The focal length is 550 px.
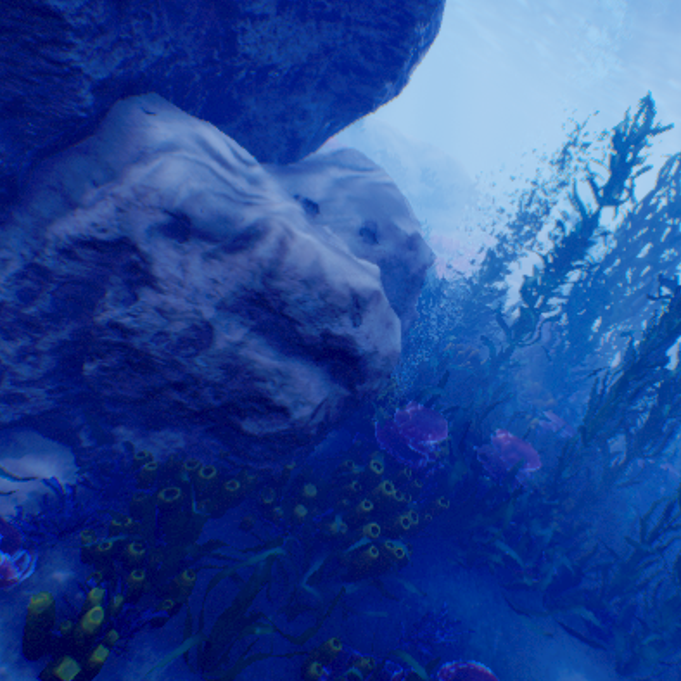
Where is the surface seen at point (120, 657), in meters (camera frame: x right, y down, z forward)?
(-1.59, 2.36, 4.54)

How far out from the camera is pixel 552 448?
341 inches

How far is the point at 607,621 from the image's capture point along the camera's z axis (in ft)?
21.9

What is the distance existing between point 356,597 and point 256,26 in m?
6.06

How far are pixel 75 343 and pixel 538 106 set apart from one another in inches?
3055

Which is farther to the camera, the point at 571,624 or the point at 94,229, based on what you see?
the point at 571,624

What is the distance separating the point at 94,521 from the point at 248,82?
4.89 meters

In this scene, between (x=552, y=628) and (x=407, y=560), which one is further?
(x=552, y=628)

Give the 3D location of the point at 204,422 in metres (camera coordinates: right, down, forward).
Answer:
(-1.28, 0.80, 5.77)

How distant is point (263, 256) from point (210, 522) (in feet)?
9.12

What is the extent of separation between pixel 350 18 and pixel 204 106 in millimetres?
2022

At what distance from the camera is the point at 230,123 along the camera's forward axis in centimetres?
708

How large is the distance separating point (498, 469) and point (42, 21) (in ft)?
22.0

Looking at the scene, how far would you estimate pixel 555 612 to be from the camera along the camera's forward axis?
6296mm

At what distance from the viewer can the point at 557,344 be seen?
34.3 ft

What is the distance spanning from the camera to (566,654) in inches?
249

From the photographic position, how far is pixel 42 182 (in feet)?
17.3

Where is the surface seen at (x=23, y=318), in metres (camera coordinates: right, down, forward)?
(-2.72, -0.21, 5.36)

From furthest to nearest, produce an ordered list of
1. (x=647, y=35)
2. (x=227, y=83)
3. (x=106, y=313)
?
(x=647, y=35) > (x=227, y=83) > (x=106, y=313)

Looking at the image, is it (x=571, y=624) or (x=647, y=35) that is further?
(x=647, y=35)

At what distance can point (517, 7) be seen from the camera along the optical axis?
3264 centimetres

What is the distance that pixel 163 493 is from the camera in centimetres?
534

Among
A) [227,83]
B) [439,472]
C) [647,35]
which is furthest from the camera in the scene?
[647,35]
